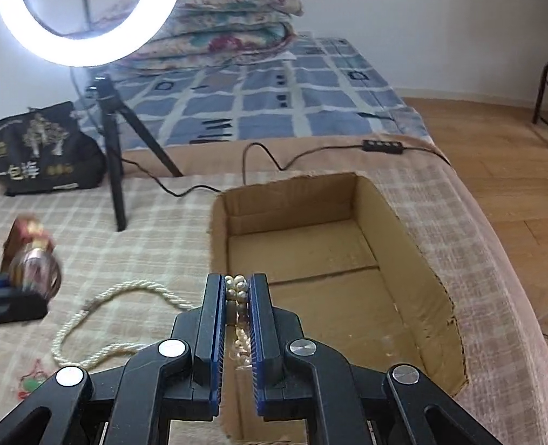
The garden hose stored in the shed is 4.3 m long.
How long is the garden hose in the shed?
4.3 m
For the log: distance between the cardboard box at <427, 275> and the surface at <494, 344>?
approximately 4 in
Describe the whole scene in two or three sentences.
A brown cardboard container sits on a patterned cloth, with a piece of pale rope beside it and dark gripper fingers reaching in from the bottom edge. Behind it are a black cable, a dark bag, a lit lamp on a stand and a stretch of blue checked fabric. Wooden flooring shows on the right.
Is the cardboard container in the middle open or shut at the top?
Open
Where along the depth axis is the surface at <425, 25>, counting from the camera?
approximately 50 in
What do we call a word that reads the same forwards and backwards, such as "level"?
A palindrome
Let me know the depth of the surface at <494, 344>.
approximately 10 in
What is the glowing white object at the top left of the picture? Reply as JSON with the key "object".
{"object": "ring light"}
